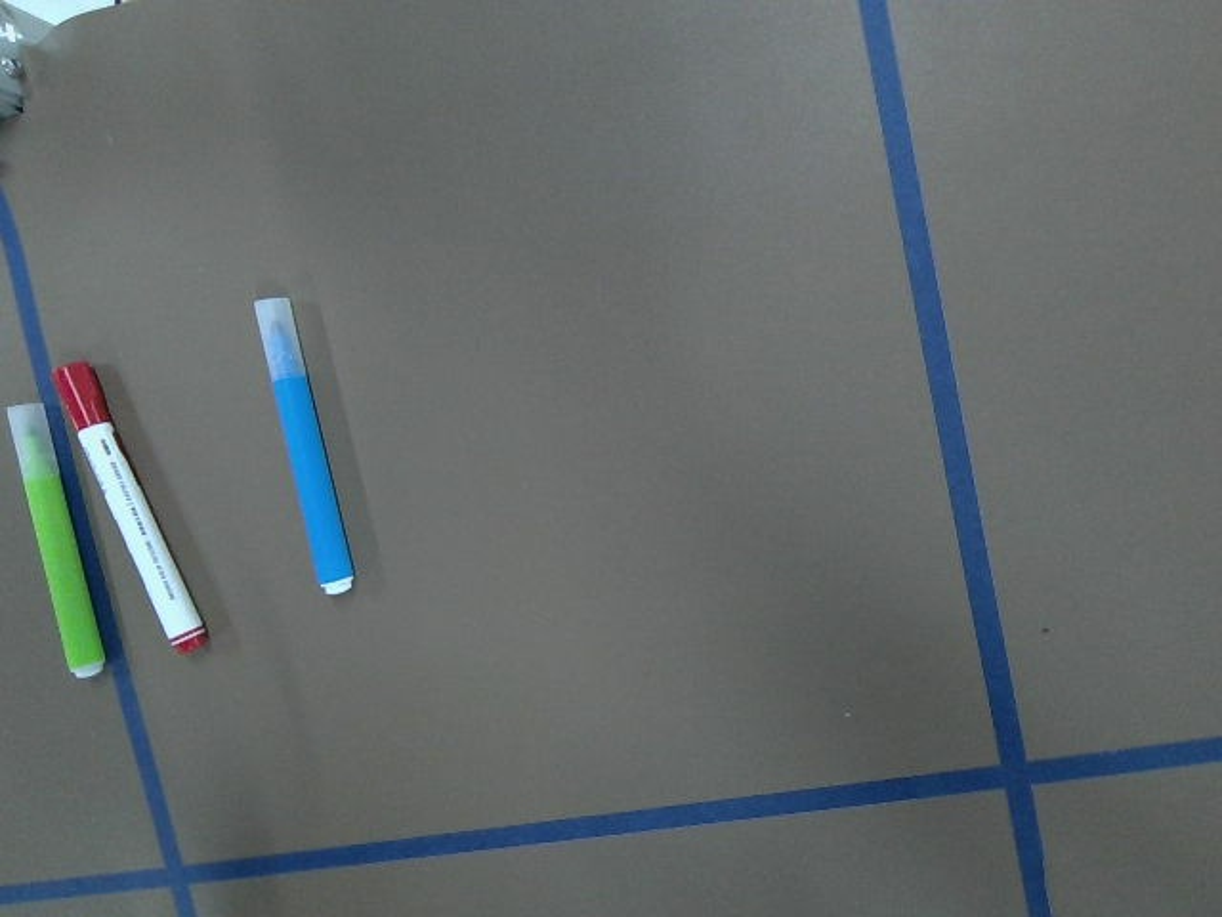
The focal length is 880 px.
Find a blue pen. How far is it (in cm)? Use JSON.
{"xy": [281, 348], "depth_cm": 38.7}
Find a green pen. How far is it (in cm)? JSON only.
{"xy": [27, 419], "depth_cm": 41.9}
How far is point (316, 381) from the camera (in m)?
0.40
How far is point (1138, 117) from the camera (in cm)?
32.4
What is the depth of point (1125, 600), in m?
0.34
